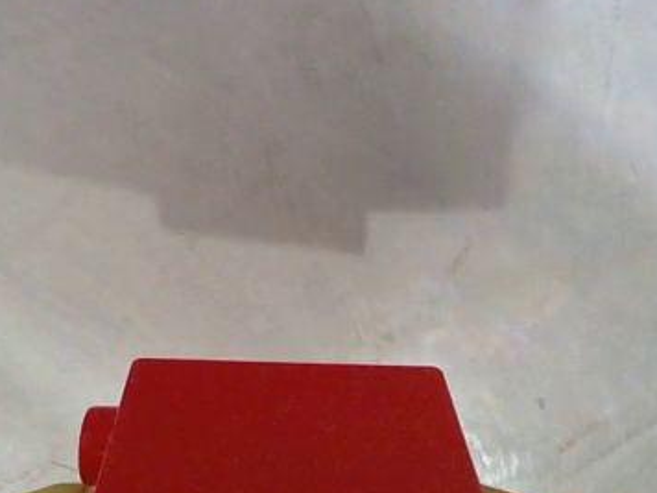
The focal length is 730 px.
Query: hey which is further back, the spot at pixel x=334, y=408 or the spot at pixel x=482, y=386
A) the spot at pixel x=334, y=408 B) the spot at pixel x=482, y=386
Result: B)
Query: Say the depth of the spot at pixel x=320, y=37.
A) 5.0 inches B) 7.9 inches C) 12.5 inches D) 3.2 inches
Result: A)
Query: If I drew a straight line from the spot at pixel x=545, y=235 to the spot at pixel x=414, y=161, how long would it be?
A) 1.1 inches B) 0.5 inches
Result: A)
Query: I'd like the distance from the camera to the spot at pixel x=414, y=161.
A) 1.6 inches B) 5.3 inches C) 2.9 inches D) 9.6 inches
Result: B)
